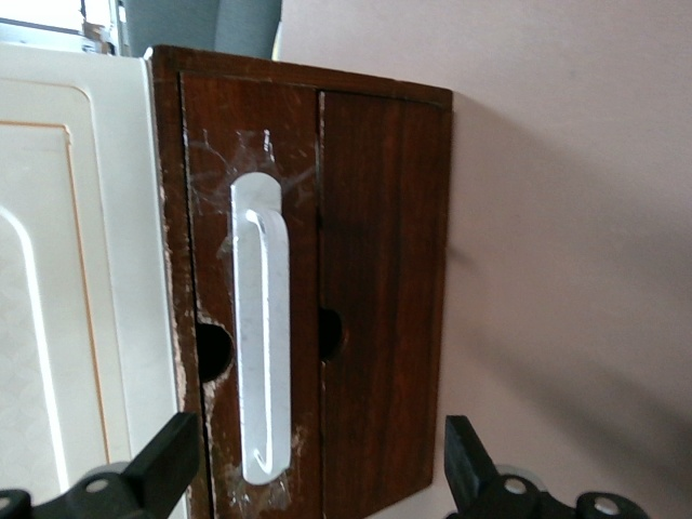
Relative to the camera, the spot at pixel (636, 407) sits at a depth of 9 in.
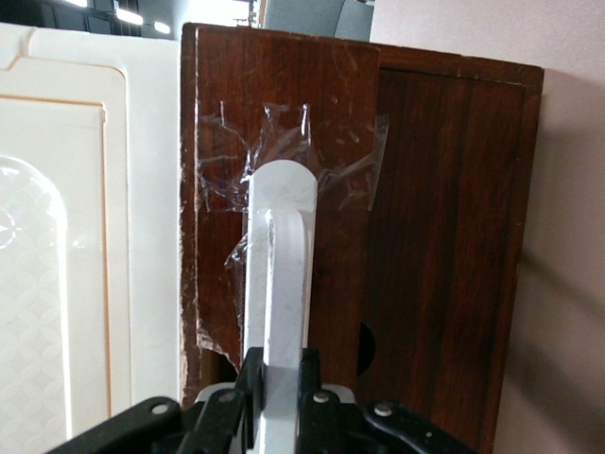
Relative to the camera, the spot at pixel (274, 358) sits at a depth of 5 in.
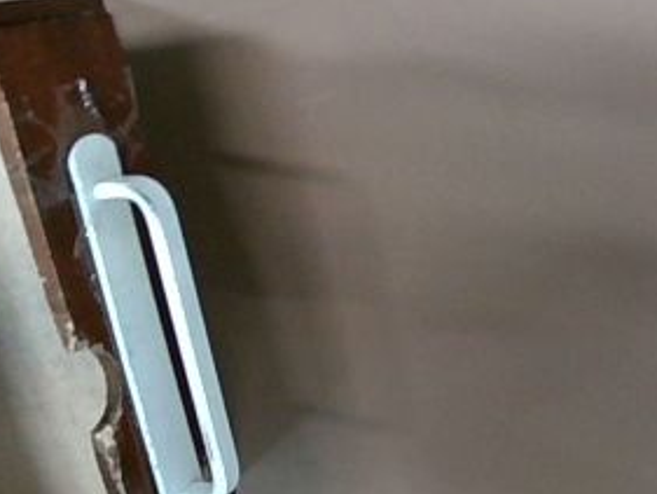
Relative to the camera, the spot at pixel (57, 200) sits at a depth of 16 in.
